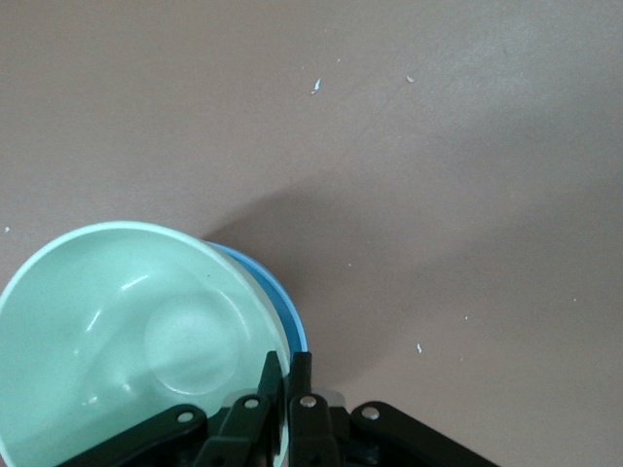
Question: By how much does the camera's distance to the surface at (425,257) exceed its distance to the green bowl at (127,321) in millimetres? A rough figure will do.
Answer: ~44 mm

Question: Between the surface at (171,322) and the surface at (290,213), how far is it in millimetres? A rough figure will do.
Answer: ~95 mm

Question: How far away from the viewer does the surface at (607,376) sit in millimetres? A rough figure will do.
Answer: ~240 mm

